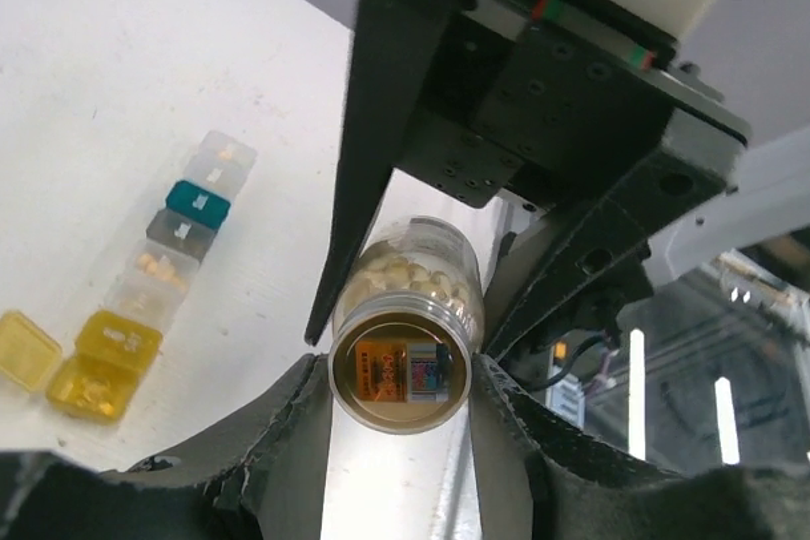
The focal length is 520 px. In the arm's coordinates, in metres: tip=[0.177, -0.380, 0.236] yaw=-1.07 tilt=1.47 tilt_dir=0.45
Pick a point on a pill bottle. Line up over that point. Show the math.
Pill bottle: pixel (408, 314)
Going straight down, the gripper lands at: (402, 366)
Gap right in the picture ≈ -0.006 m
Gap up in the picture ≈ 0.007 m
Picture right, in the arm's axes = (cos(yaw), sin(yaw)) = (cos(-1.07), sin(-1.07)) = (0.480, -0.877)
Picture up, in the arm's axes = (-sin(yaw), cos(yaw)) = (0.877, 0.480)
Move = gap right × picture right + gap up × picture up = -0.006 × (0.480, -0.877) + 0.007 × (0.877, 0.480) = (0.003, 0.009) m
New position = tip + move = (0.177, -0.380) + (0.003, 0.009) = (0.180, -0.371) m
Length of the move = √(0.003² + 0.009²) = 0.009 m
Lined up before the move (within 0.02 m)? 0.009 < 0.02, so yes
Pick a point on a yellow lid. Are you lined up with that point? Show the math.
Yellow lid: pixel (16, 347)
Going straight down, the gripper lands at: (402, 366)
Gap right in the picture ≈ -0.134 m
Gap up in the picture ≈ 0.054 m
Picture right, in the arm's axes = (cos(yaw), sin(yaw)) = (cos(-1.07), sin(-1.07)) = (0.480, -0.877)
Picture up, in the arm's axes = (-sin(yaw), cos(yaw)) = (0.877, 0.480)
Move = gap right × picture right + gap up × picture up = -0.134 × (0.480, -0.877) + 0.054 × (0.877, 0.480) = (-0.017, 0.143) m
New position = tip + move = (0.177, -0.380) + (-0.017, 0.143) = (0.160, -0.237) m
Length of the move = √((-0.017)² + 0.143²) = 0.144 m
Lined up (within 0.02 m)? 0.144 ≥ 0.02, so no
